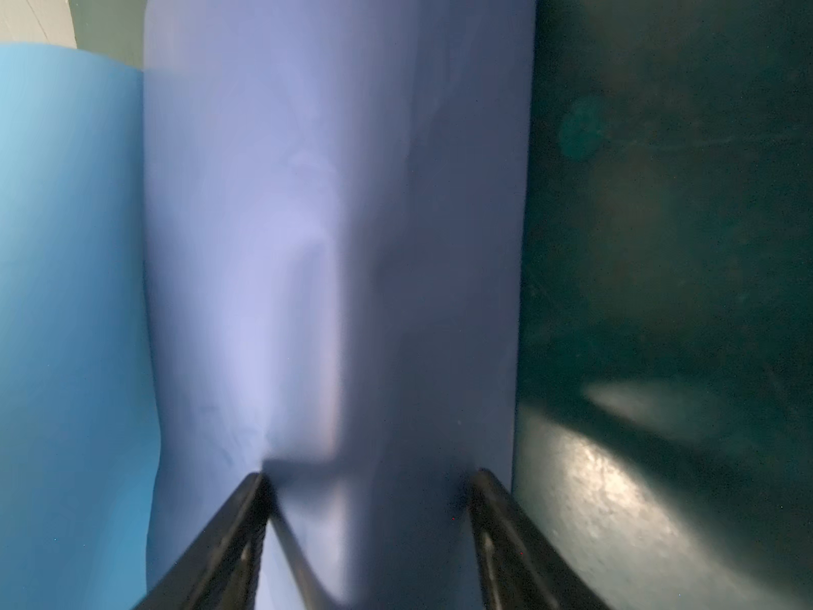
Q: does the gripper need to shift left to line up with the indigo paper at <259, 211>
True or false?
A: true
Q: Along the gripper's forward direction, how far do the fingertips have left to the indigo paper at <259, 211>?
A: 10 mm
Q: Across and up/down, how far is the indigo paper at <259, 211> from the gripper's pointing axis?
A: left 20 mm / up 70 mm
